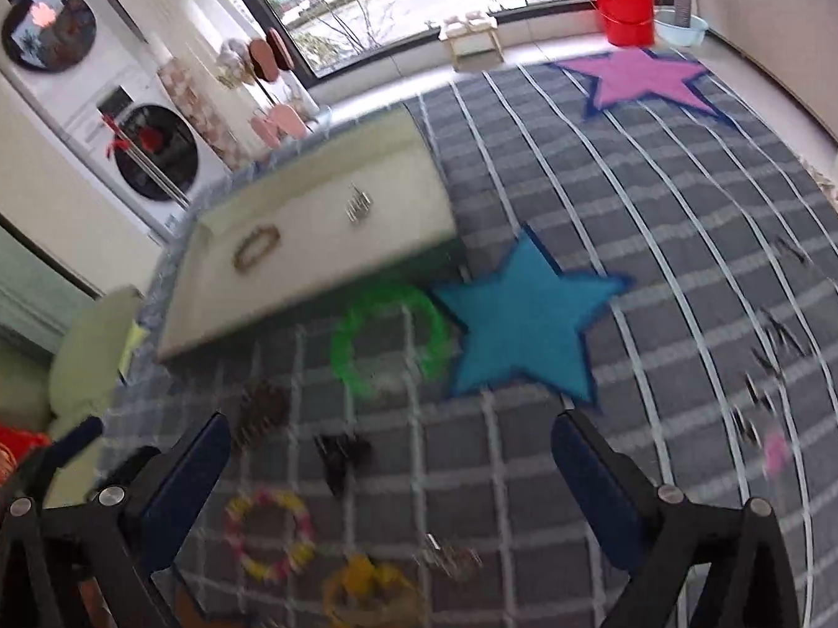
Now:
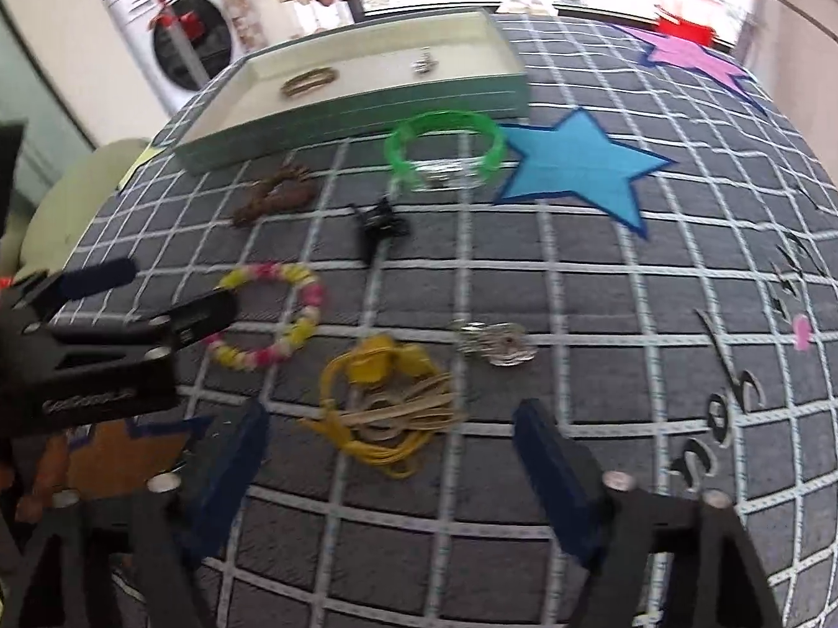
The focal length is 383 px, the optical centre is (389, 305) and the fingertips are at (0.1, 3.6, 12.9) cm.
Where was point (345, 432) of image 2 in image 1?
[351, 627]
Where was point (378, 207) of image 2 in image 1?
[335, 444]
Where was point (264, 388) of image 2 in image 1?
[288, 591]
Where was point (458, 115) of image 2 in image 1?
[397, 290]
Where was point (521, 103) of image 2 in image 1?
[457, 256]
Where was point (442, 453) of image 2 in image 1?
out of view
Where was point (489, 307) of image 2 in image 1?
[445, 521]
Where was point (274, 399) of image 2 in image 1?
[298, 598]
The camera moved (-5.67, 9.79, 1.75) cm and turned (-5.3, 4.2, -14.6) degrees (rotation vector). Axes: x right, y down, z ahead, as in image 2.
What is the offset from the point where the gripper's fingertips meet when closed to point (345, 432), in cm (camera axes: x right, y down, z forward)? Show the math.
Match in image 1: (351, 627)
Lens distortion: too large to triangulate
Estimated depth ≈ 14.2 cm
Right of the camera ≈ -1.7 cm
Down from the camera ≈ 4.9 cm
Offset = (right, down, depth) - fingertips = (-1.7, 4.9, 14.2) - (0.1, 3.6, 12.9) = (-1.8, 1.3, 1.3) cm
Would the fingertips close on that exact spot? maybe
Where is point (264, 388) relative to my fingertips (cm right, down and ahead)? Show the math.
Match in image 1: (288, 591)
Lens distortion: too large to triangulate
Estimated depth ≈ 17.0 cm
Right of the camera ≈ -5.9 cm
Down from the camera ≈ 3.9 cm
Offset = (right, down, depth) - fingertips = (-5.9, 3.9, 17.0) - (0.1, 3.6, 12.9) = (-6.0, 0.3, 4.1) cm
Would the fingertips close on that exact spot? no
